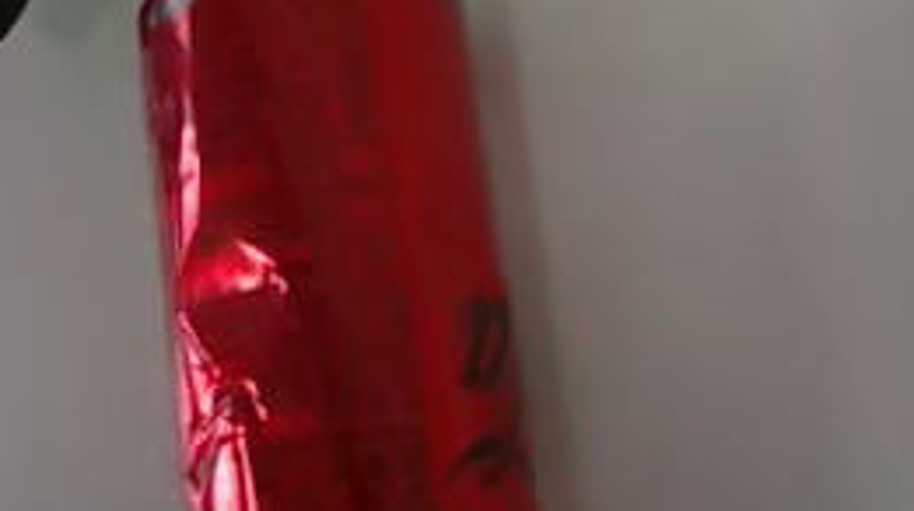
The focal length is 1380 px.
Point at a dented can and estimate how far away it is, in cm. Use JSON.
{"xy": [341, 295], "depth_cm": 19.0}
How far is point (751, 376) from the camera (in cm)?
21.9
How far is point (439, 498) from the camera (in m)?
0.186
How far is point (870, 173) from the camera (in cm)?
21.6
